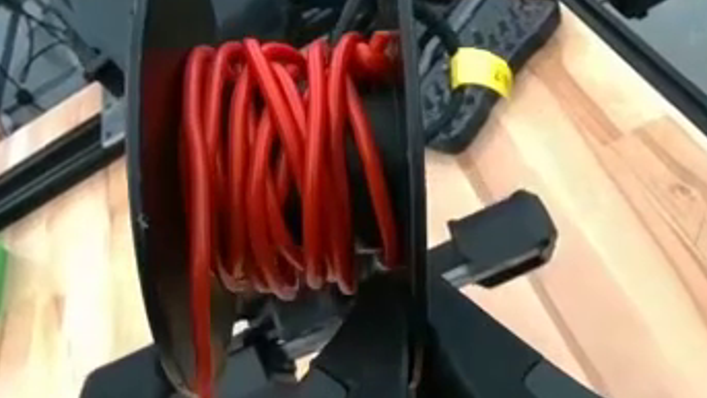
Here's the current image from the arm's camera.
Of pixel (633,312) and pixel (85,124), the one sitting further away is pixel (85,124).
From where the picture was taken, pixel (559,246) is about 42.2 centimeters away.
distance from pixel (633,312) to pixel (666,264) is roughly 3.5 centimeters
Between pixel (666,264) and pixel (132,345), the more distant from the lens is pixel (132,345).
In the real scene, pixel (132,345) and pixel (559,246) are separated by 33.9 centimeters, point to point.
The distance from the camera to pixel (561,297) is 40.0 centimeters.
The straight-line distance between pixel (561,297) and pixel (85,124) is 59.4 centimeters.
